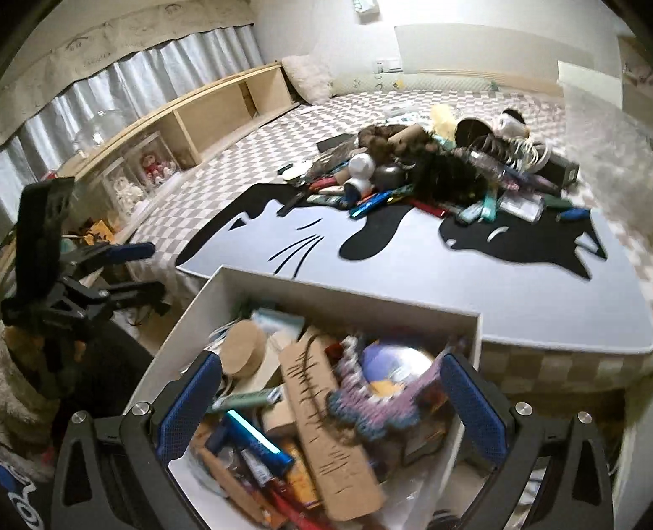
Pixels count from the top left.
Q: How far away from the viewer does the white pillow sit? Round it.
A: 110 centimeters
